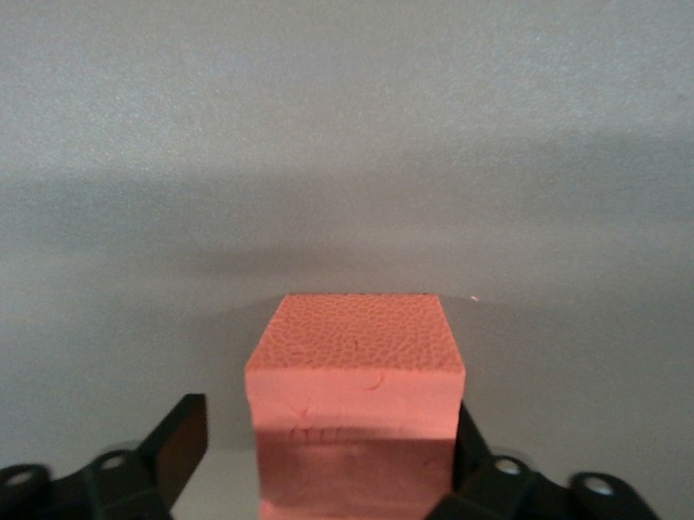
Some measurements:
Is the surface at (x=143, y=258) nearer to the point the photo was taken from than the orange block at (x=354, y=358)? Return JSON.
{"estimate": false}
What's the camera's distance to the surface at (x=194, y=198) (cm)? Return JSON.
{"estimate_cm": 15.8}
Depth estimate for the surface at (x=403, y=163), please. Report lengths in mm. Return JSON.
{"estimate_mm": 150}
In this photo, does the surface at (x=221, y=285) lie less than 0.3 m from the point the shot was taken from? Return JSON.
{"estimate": true}
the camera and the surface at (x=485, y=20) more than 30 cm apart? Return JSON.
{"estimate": false}
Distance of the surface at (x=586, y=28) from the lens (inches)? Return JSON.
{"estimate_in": 5.3}
